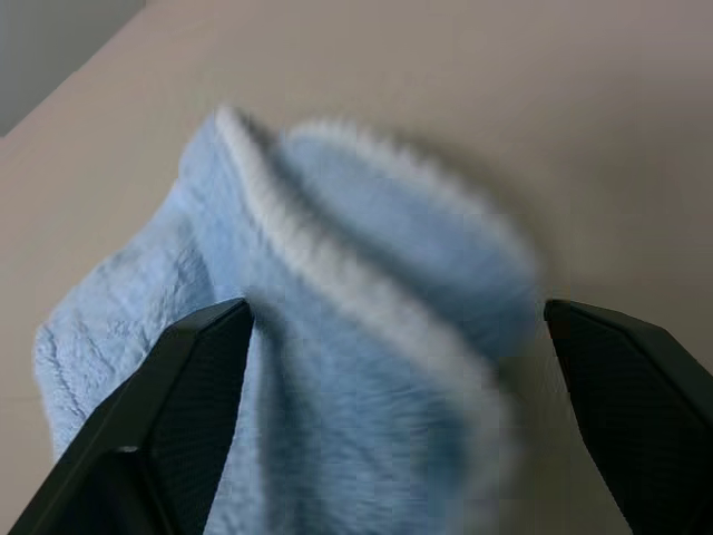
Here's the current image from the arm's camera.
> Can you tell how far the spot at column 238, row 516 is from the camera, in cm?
9.2 cm
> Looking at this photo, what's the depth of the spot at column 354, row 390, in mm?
83 mm
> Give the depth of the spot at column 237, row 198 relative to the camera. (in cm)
10.6 cm
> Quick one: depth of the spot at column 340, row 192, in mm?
108 mm
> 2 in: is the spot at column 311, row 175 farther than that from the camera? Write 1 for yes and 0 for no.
1
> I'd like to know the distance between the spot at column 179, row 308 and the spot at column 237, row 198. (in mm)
33 mm
